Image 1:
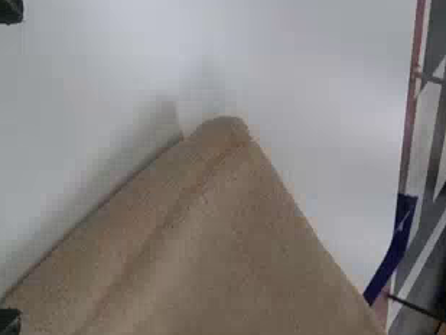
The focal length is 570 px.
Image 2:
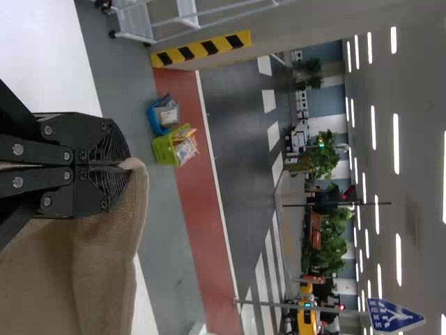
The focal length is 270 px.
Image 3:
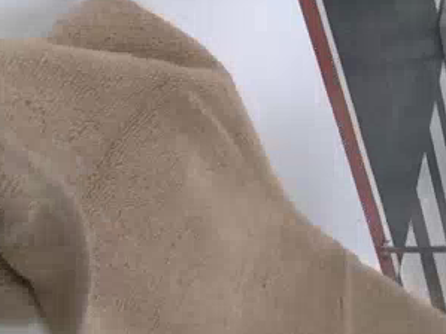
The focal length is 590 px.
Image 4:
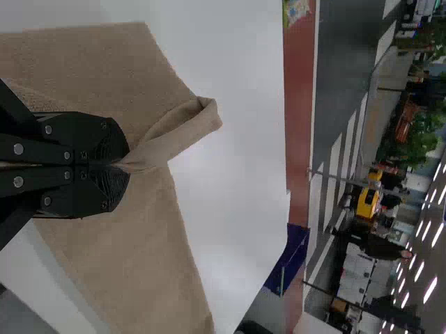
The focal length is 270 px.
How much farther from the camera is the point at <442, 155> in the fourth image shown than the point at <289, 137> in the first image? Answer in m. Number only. 8.679
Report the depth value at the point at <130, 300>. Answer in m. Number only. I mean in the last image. 0.385
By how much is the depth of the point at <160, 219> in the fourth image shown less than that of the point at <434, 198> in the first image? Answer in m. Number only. 5.561
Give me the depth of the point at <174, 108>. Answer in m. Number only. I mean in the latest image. 0.373
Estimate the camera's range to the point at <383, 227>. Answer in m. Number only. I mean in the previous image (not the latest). 3.752
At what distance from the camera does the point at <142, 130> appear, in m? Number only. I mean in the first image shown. 0.324
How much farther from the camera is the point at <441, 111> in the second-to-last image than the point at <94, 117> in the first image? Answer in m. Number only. 5.632
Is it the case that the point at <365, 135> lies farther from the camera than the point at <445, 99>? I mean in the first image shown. nope
